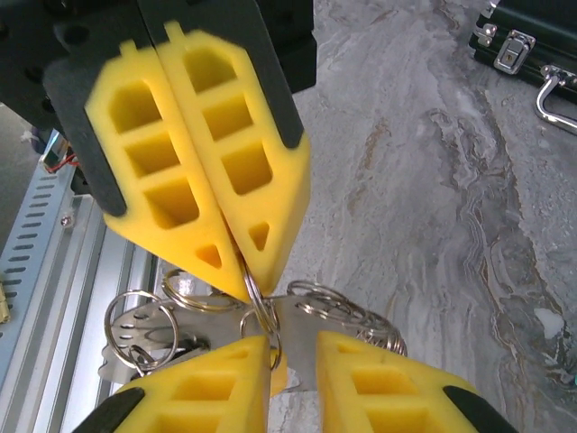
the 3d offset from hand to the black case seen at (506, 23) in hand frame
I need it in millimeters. right by 220 mm, up by 99 mm, forward by 333 mm
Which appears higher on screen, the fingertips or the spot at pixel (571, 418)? the fingertips
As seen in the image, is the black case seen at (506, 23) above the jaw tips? yes
